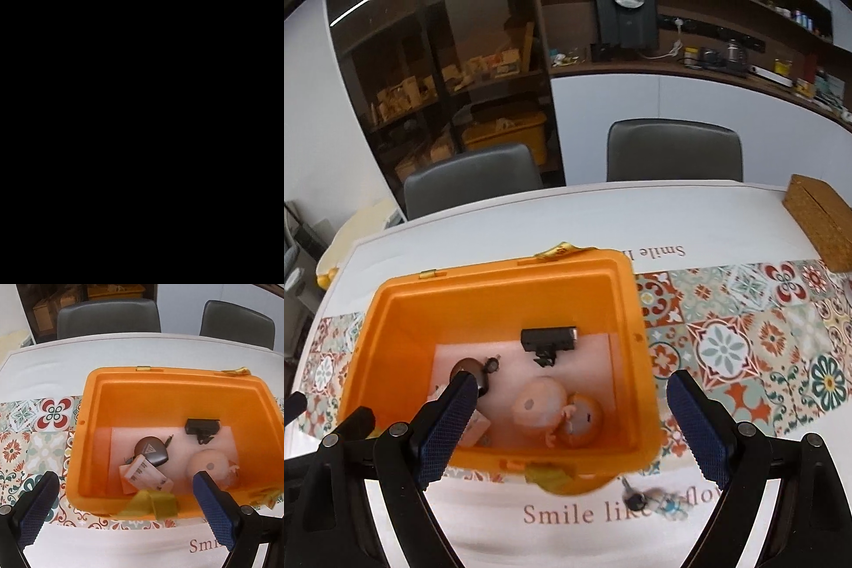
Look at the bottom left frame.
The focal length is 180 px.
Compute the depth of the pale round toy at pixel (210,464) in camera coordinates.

266mm.

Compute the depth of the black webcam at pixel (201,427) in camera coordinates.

323mm.

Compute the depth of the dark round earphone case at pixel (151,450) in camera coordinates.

295mm.

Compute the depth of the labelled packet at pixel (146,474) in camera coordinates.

274mm.

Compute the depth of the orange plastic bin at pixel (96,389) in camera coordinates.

239mm.

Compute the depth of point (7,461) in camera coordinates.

308mm.

